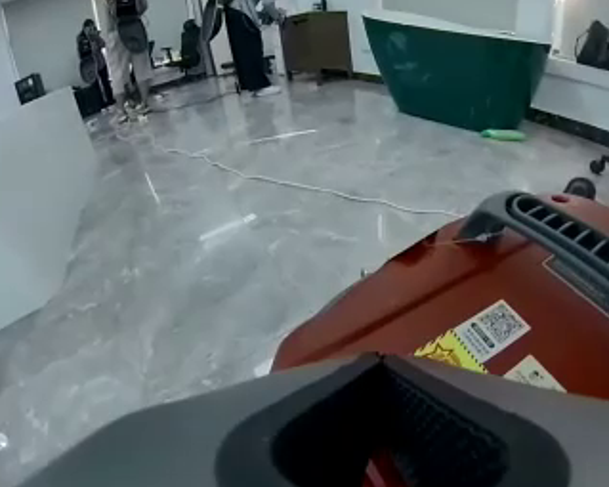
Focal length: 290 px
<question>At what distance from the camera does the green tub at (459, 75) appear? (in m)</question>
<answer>1.184m.</answer>
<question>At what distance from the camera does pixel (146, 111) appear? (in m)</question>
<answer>3.200m.</answer>
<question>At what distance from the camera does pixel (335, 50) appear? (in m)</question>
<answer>2.733m.</answer>
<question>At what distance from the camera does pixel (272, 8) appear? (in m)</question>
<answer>2.285m.</answer>
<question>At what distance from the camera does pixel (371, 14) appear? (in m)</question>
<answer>1.519m.</answer>
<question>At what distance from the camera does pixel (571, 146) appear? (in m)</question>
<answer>1.062m.</answer>
